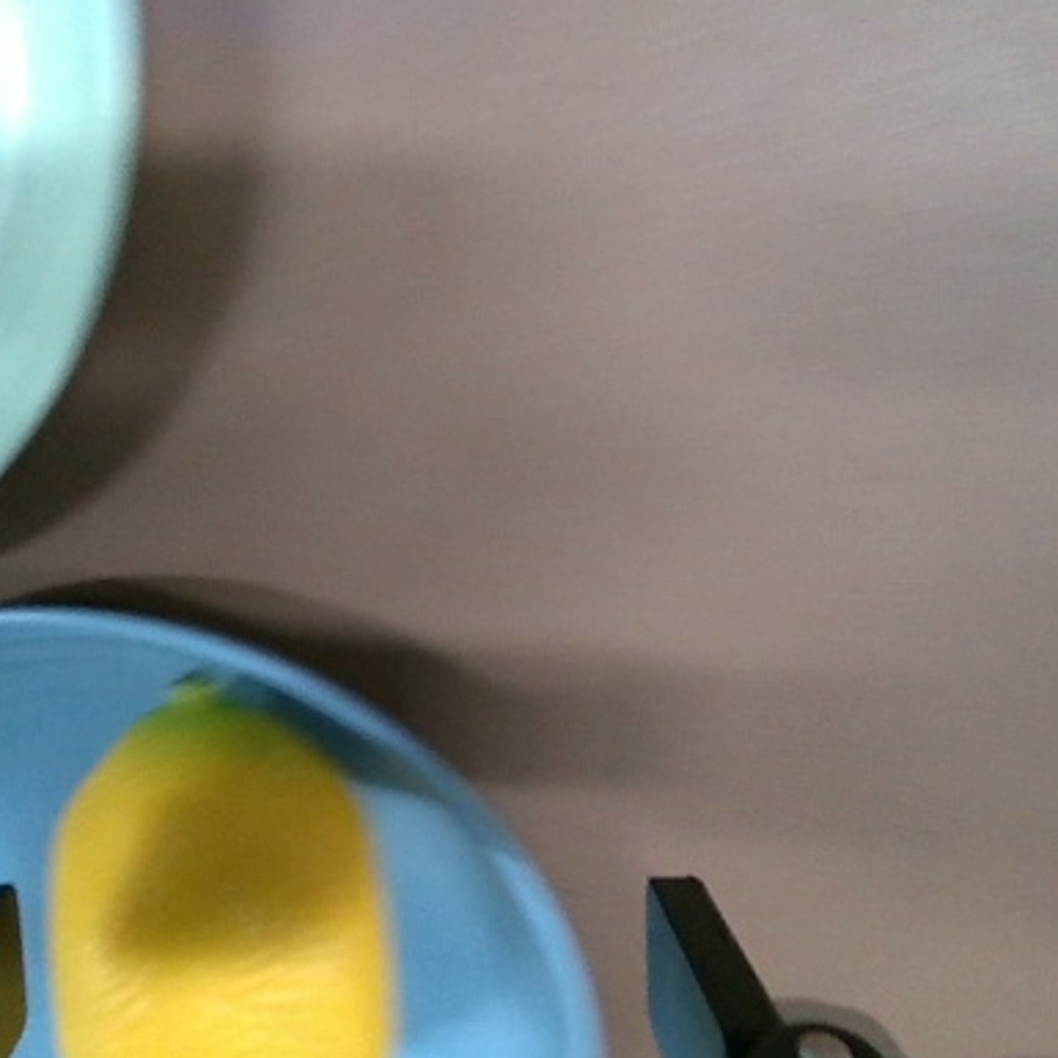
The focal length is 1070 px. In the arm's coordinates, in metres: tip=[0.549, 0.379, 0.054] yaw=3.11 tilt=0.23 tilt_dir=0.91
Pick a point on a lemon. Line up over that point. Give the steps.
Lemon: at (221, 930)
Spot straight below the gripper: (362, 811)
Error right in the image ≈ -0.018 m
Error up in the image ≈ -0.007 m
Image right, in the arm's axes = (cos(yaw), sin(yaw)) = (cos(3.11), sin(3.11)) = (-1.000, 0.032)
Image up, in the arm's axes = (-sin(yaw), cos(yaw)) = (-0.032, -1.000)
Move = error right * image right + error up * image up = -0.018 * (-1.000, 0.032) + (-0.007) * (-0.032, -1.000) = (0.018, 0.006) m
New position = tip + move = (0.549, 0.379) + (0.018, 0.006) = (0.567, 0.385) m
Length of the move = sqrt(0.018^2 + 0.006^2) = 0.019 m
Lined up to begin with (within 0.02 m)? 0.019 < 0.02, so yes
